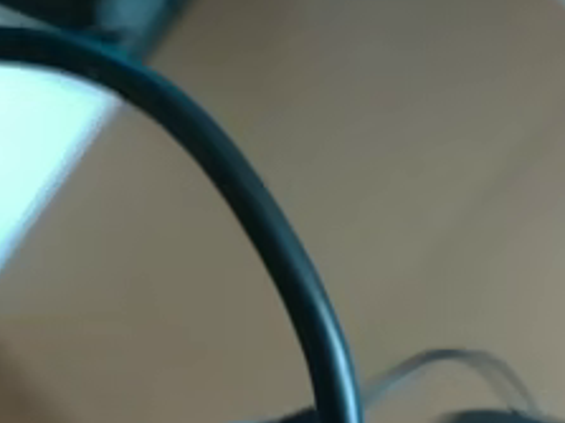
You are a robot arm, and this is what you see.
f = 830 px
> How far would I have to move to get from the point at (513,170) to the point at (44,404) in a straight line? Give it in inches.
Roughly 25.4 inches.
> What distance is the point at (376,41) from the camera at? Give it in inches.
Roughly 36.4 inches.
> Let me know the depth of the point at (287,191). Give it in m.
Roughly 0.957 meters.
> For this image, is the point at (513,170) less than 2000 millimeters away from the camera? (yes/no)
Yes.
